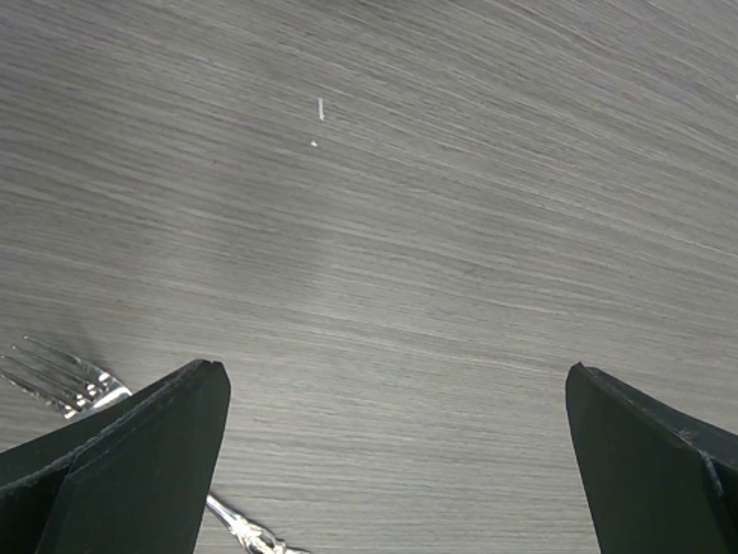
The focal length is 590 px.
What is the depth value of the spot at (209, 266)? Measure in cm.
roughly 29.3 cm
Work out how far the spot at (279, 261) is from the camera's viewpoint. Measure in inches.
roughly 12.0 in
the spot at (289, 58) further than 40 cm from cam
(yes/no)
no
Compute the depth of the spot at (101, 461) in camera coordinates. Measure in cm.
roughly 8.8 cm
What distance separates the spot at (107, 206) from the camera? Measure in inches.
roughly 10.9 in
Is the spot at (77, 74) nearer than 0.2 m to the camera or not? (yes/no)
no
